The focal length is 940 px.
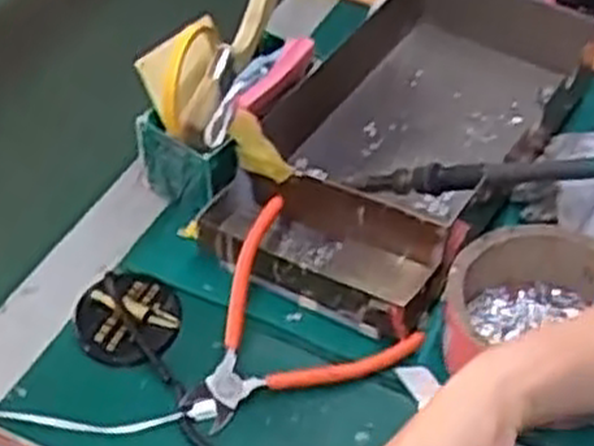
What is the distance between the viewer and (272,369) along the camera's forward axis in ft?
1.946

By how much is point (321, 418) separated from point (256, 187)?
0.171 m

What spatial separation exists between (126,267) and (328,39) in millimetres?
451

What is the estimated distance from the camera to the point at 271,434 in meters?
0.558

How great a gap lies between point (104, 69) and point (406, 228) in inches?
9.31

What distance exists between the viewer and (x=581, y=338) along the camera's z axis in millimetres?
417

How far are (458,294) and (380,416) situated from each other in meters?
0.088

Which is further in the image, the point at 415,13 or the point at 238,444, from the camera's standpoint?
the point at 415,13

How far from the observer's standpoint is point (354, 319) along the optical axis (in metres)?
0.602

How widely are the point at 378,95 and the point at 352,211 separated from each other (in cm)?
19.0

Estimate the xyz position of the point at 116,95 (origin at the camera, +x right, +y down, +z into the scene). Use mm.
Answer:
(-127, -89, 667)

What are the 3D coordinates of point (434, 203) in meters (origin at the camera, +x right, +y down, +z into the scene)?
(0.098, -0.014, 0.669)

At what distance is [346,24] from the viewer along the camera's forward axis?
0.960 metres

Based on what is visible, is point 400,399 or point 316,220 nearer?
point 400,399

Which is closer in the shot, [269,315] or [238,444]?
[238,444]

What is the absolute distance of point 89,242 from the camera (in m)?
0.660

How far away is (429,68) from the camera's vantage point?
809 millimetres

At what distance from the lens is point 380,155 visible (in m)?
0.719

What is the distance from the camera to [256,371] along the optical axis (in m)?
0.595

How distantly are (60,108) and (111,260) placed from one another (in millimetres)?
120

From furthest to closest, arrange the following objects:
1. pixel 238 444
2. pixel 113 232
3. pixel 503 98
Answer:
pixel 503 98 → pixel 113 232 → pixel 238 444

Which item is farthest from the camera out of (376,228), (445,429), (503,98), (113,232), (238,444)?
(503,98)

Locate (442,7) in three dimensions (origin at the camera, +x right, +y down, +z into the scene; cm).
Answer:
(13.0, -19.2, 84.1)
